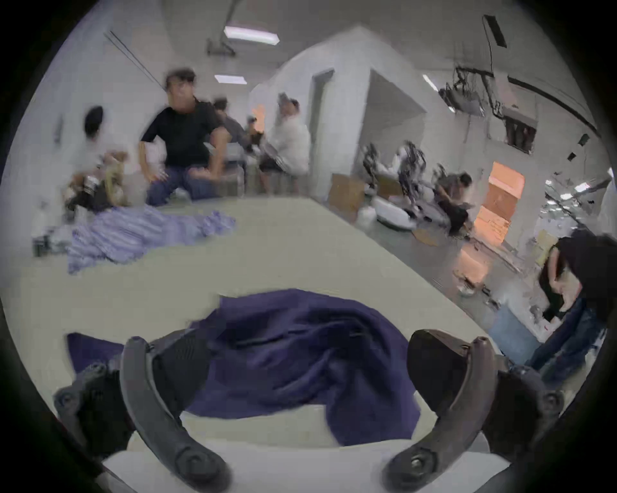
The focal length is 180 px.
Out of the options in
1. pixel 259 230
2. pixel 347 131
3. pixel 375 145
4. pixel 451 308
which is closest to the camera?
pixel 451 308

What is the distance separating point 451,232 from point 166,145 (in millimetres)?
3875

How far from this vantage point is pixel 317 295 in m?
0.252

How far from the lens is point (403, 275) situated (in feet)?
1.708

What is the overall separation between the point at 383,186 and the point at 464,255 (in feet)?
7.920

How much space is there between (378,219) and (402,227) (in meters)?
0.356

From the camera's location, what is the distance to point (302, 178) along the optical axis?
219.4cm

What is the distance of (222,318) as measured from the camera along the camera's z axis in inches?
8.74

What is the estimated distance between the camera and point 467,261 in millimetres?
1970

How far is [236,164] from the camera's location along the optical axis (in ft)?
5.246

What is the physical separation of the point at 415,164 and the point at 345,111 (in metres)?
1.264

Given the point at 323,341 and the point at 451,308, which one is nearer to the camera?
the point at 323,341

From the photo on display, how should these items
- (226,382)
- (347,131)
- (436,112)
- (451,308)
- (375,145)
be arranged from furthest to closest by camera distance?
(375,145)
(436,112)
(347,131)
(451,308)
(226,382)

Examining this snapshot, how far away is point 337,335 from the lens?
216 mm

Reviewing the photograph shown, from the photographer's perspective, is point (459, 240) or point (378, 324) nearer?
point (378, 324)

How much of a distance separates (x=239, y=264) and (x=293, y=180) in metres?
1.971

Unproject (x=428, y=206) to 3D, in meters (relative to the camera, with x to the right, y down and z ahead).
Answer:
(2.400, -0.819, 3.075)

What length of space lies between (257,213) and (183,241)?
344mm

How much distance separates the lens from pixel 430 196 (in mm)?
3282

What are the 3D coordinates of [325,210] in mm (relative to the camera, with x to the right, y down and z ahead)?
(84, -185, 909)

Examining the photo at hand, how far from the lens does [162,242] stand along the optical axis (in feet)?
1.521

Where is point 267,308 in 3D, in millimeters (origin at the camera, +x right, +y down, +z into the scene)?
(-56, 85, 238)
